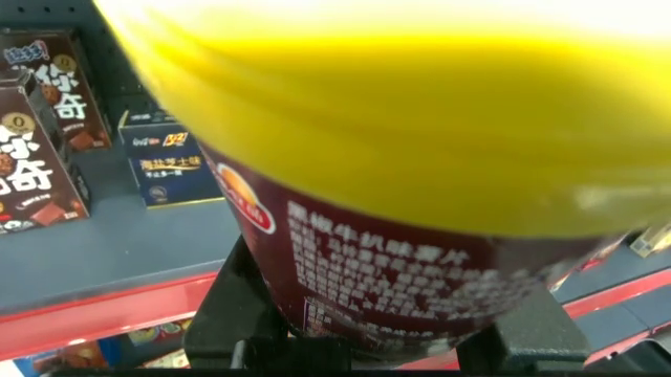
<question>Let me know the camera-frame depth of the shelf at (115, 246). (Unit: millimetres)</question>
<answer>343 mm</answer>
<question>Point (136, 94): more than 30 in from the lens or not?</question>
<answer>no</answer>
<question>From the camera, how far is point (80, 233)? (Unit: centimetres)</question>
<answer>35.1 cm</answer>
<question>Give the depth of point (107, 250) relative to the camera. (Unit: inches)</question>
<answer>13.3 in</answer>
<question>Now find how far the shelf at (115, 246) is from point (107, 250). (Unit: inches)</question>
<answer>0.3 in</answer>
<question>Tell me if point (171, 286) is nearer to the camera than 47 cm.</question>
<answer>yes</answer>
